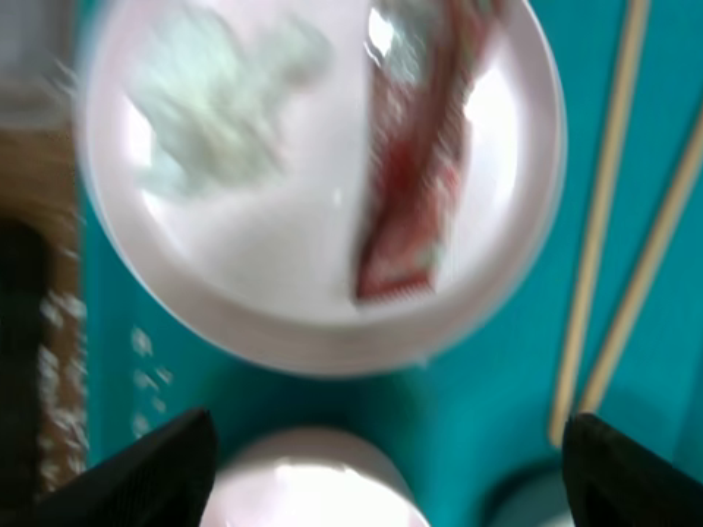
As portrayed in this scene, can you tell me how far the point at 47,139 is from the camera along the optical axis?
0.211 m

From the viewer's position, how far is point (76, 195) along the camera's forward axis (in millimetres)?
216

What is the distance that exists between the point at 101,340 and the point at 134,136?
9.3 centimetres

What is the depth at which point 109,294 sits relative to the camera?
8.65 inches

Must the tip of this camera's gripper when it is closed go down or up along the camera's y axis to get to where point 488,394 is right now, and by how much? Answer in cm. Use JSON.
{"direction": "down", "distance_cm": 3.0}

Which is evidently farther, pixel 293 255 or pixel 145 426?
pixel 145 426

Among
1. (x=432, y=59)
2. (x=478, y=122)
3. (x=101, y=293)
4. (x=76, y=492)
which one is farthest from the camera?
(x=101, y=293)

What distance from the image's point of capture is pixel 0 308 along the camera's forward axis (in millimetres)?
201

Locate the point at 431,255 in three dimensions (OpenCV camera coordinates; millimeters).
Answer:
(34, -3, 202)

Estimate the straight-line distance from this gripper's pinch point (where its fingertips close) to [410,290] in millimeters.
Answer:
117

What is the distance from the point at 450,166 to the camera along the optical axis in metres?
0.170

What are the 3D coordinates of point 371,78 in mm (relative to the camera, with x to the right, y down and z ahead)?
(8, -76, 195)

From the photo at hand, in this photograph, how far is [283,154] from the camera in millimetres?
203

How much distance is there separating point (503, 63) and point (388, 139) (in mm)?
55

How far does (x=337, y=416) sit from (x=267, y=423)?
34 mm

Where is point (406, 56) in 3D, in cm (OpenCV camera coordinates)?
(2.2, -8.2, 18.7)

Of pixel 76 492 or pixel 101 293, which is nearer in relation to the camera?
pixel 76 492

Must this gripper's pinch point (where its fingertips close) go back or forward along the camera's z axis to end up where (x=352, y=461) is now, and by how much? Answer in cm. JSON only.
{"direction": "forward", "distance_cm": 10.1}

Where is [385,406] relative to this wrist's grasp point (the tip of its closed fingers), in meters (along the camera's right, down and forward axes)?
(0.010, 0.036, 0.136)

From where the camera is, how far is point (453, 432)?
232mm

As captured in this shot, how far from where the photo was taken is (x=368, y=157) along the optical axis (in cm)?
20.1

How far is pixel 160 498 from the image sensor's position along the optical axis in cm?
7.7

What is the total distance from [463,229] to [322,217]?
2.42 inches

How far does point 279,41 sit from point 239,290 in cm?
10.5

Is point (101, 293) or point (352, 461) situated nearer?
point (352, 461)

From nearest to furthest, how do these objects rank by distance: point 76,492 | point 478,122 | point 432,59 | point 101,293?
1. point 76,492
2. point 432,59
3. point 478,122
4. point 101,293

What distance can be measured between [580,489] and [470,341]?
5.48 inches
